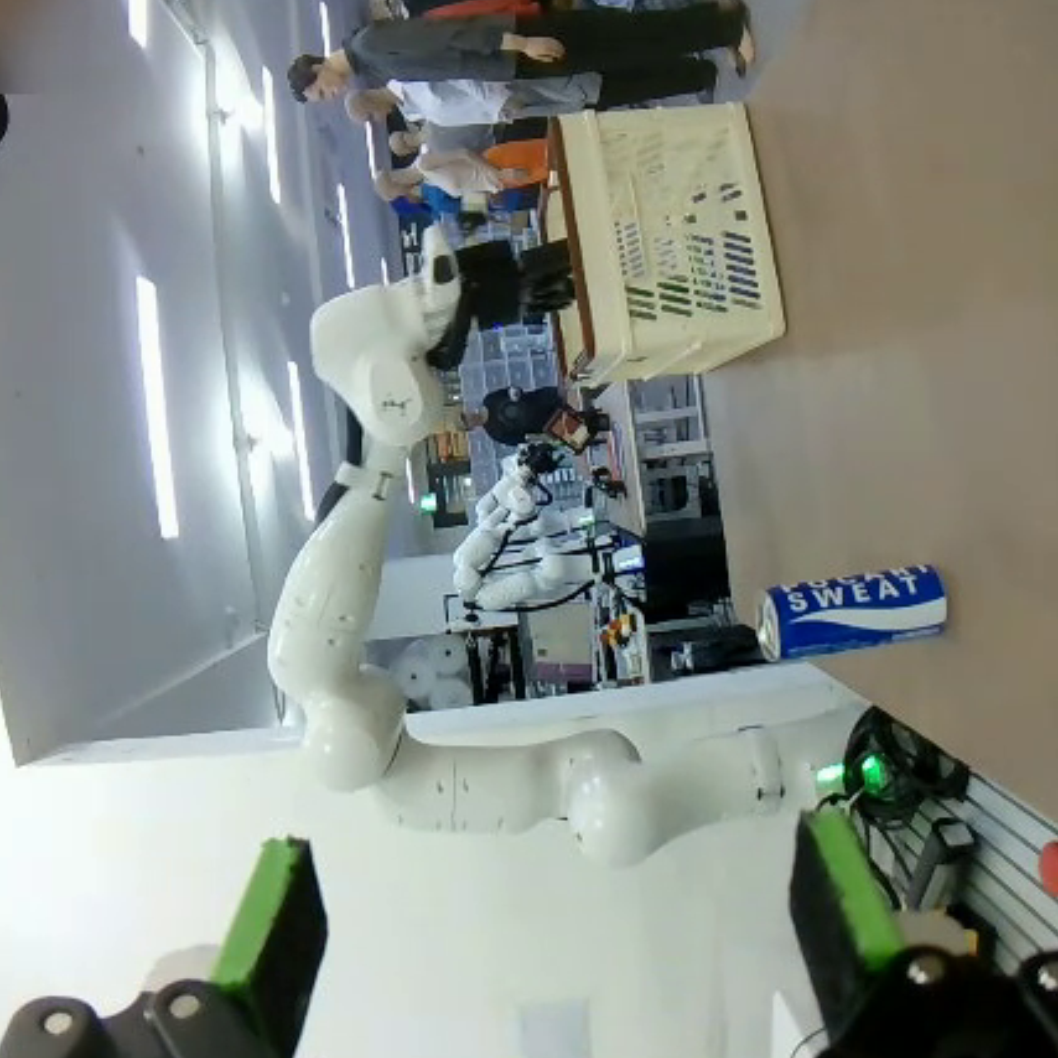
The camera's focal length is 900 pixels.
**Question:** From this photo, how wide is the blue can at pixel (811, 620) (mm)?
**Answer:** 46 mm

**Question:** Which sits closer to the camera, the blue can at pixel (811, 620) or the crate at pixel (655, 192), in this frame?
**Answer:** The blue can

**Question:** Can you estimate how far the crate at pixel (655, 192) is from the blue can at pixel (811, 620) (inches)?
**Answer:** 18.2 in

